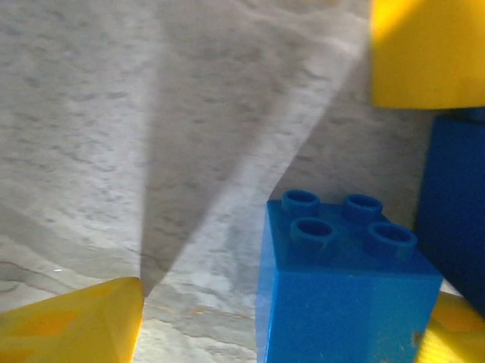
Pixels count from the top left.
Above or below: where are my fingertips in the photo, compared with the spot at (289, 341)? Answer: above
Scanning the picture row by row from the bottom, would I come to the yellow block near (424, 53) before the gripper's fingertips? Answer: no
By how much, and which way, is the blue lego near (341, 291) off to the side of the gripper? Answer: right: 1.8 centimeters
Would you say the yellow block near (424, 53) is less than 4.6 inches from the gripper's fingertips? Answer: yes
